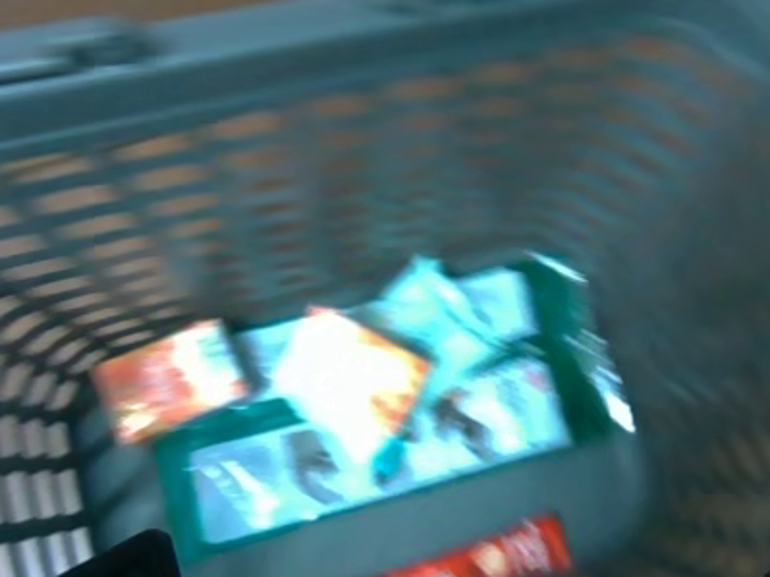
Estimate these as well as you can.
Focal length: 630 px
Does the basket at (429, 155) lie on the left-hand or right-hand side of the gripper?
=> Left
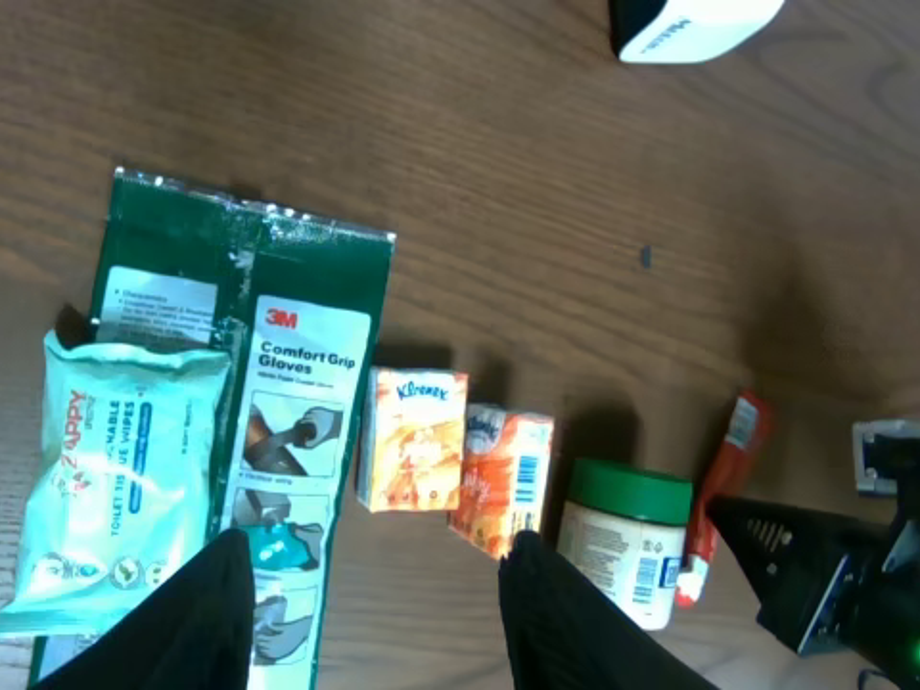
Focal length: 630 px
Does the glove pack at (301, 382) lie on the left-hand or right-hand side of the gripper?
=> Left
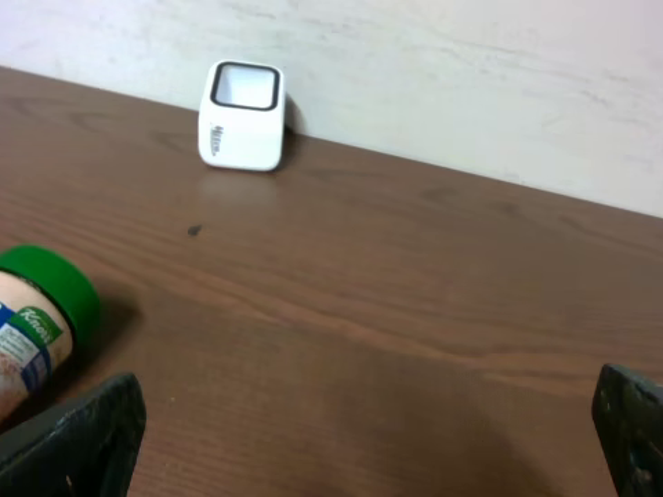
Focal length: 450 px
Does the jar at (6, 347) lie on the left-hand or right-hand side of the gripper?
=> Left
